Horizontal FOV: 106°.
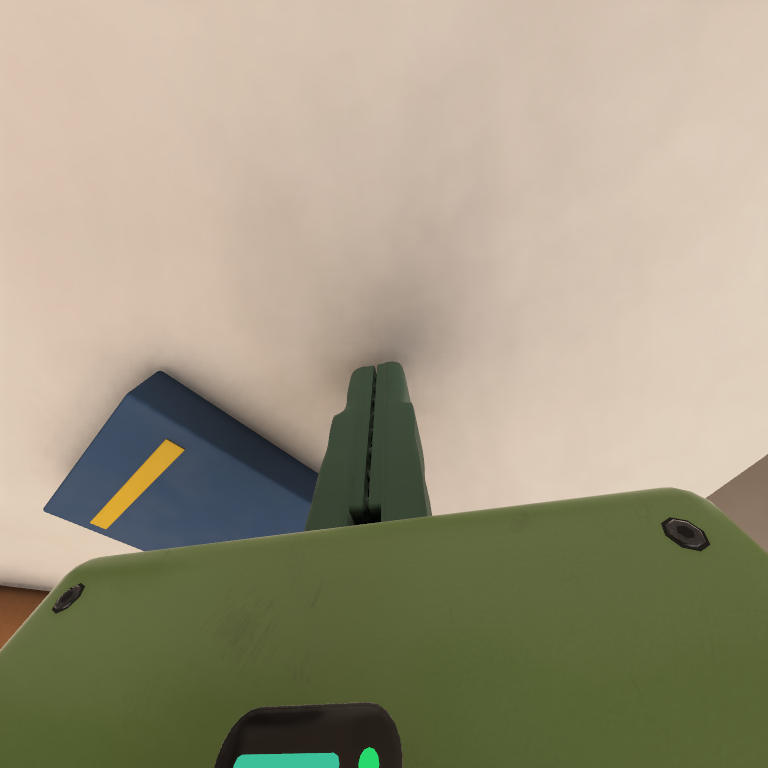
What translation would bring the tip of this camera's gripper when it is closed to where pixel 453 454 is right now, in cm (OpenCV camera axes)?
(4.5, 5.4, 3.4)

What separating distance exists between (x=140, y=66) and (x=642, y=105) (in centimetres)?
16.2

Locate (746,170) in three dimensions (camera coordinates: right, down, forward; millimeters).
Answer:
(131, -77, 103)

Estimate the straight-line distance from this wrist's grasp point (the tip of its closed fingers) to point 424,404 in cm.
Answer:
3.4

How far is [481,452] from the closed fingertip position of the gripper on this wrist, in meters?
0.088

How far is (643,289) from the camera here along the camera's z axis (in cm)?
12.5

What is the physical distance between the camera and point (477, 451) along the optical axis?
0.179m

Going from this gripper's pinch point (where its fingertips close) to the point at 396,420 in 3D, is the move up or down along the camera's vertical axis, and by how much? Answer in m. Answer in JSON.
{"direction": "down", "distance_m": 0.021}

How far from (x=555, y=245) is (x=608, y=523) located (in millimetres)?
115

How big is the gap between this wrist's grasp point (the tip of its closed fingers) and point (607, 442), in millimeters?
147

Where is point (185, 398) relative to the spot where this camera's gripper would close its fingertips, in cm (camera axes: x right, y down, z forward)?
(-10.3, 1.7, 0.3)

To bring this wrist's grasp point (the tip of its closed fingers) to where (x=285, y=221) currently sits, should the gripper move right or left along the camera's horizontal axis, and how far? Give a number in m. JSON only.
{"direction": "left", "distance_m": 0.038}

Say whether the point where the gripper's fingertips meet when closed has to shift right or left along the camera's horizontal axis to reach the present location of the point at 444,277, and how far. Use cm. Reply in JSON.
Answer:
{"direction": "right", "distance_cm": 2.7}

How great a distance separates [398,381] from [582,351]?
0.100m

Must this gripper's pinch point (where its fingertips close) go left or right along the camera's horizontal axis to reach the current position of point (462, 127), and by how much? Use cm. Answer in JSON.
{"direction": "right", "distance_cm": 2.8}

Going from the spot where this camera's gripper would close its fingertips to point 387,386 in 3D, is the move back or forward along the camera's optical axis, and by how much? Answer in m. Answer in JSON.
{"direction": "back", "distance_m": 0.040}

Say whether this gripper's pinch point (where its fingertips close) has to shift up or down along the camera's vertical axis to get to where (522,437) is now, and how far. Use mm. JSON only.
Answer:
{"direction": "down", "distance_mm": 42}

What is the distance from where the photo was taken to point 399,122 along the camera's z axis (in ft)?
0.317

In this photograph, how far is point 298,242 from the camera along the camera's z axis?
117mm

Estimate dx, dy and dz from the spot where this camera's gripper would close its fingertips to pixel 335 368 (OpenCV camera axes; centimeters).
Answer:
(-2.4, 0.1, 0.2)
